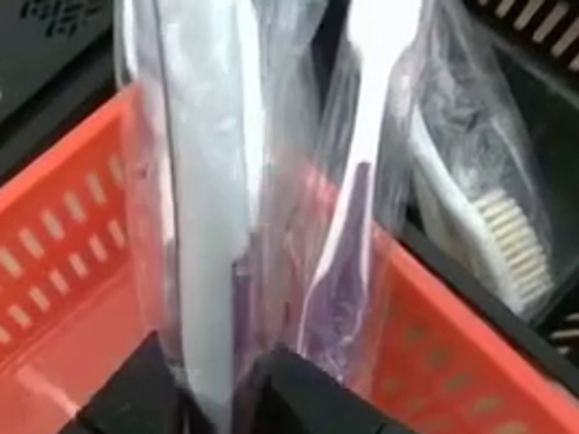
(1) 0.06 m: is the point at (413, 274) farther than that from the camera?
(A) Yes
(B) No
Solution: A
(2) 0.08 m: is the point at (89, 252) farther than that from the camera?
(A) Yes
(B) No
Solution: A
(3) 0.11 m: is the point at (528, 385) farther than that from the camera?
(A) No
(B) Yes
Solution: B
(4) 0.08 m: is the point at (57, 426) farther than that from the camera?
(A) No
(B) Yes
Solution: B
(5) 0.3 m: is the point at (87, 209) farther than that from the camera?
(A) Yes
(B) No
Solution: B
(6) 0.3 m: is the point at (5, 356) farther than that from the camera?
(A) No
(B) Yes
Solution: A
